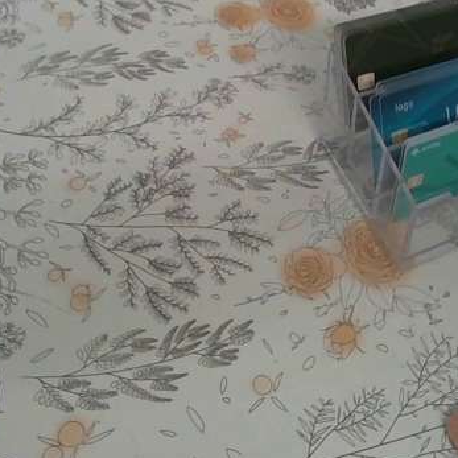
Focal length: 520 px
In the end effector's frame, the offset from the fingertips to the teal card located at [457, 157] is 12.0 cm to the right, 4.6 cm down and 19.4 cm forward.
